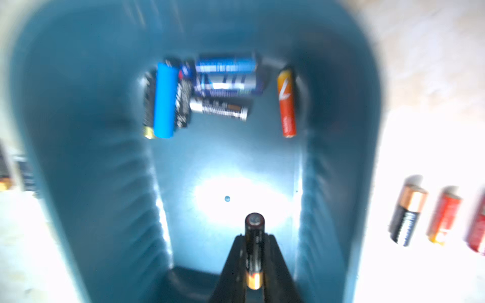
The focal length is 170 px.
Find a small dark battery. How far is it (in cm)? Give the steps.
Location: (413, 194)
Endpoints: (396, 243), (417, 186)
Apparent span = sqrt((417 - 396)^2 + (243 - 186)^2) = 61 px
Real span ≈ 4.8 cm
Depth = focal length * real span / apparent span = 170 * 4.8 / 61 = 13.4 cm
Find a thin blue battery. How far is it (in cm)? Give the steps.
Location: (167, 73)
Endpoints: (155, 99), (175, 101)
Apparent span = sqrt((175 - 155)^2 + (101 - 99)^2) = 20 px
Real span ≈ 1.4 cm
Depth = focal length * real span / apparent span = 170 * 1.4 / 20 = 11.9 cm
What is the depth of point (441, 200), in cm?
14.1
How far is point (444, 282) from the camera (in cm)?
16.5
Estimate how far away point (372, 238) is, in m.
0.157
